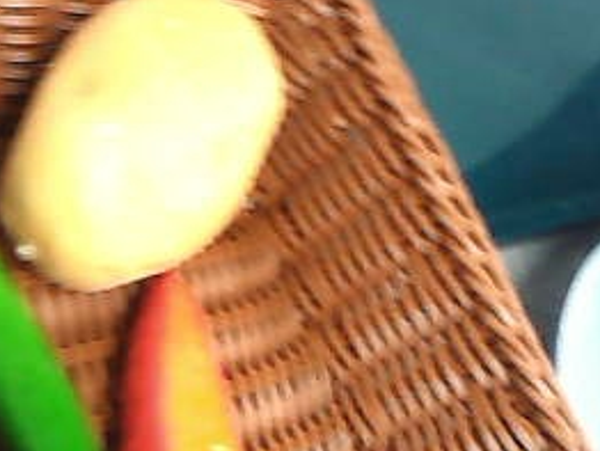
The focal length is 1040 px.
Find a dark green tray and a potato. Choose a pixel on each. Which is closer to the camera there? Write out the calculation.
Dark green tray: pixel (571, 49), depth ≈ 44.4 cm
Potato: pixel (143, 131), depth ≈ 25.3 cm
Comparison: 25.3 < 44.4
Closer: potato
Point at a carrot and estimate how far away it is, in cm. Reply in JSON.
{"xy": [182, 424], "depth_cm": 26.1}
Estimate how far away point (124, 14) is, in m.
0.264
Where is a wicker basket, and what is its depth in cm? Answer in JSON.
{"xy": [429, 413], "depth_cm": 30.1}
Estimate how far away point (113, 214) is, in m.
0.255
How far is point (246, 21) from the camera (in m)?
0.280
